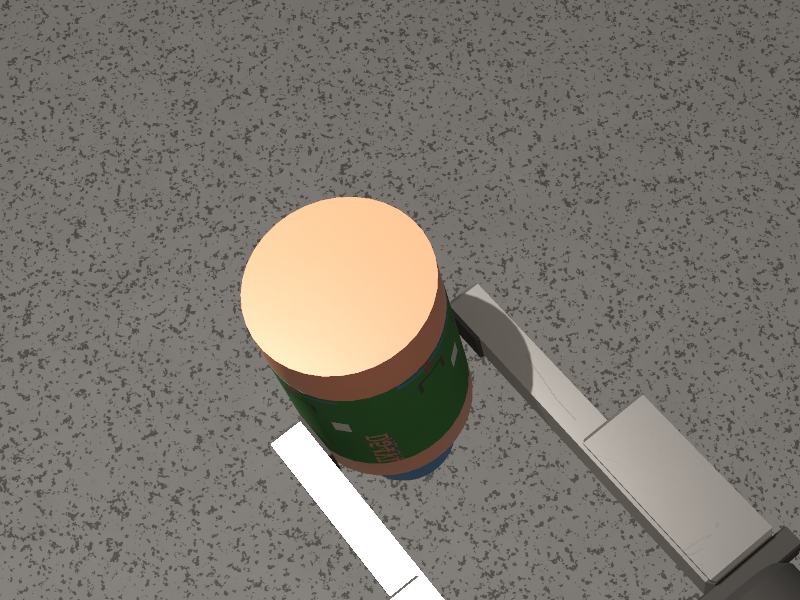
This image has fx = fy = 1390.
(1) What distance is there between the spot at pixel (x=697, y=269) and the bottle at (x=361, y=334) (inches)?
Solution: 47.3
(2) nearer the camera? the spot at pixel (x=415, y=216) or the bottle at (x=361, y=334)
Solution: bottle at (x=361, y=334)
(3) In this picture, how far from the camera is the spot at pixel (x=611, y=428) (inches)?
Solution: 13.7
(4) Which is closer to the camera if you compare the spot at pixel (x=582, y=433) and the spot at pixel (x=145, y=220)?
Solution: spot at pixel (x=582, y=433)
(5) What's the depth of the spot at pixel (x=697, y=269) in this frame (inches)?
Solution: 58.2
